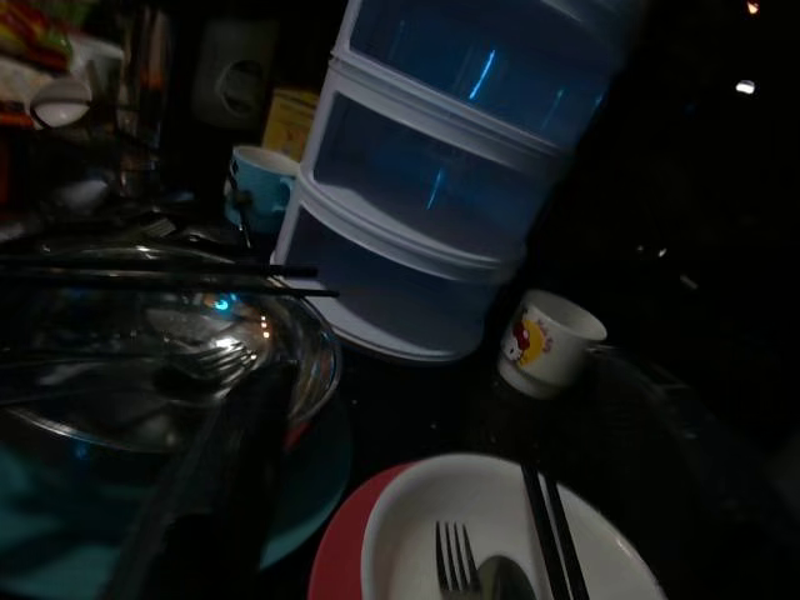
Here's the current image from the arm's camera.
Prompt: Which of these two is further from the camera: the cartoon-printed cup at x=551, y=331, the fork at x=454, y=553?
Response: cartoon-printed cup

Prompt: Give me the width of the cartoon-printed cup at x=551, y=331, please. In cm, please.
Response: 7.3

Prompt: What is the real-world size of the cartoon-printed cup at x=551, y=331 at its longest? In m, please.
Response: 0.103

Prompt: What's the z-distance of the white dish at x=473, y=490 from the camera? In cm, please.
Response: 28.2

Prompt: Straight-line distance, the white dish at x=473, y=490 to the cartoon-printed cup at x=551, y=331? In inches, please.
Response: 8.1

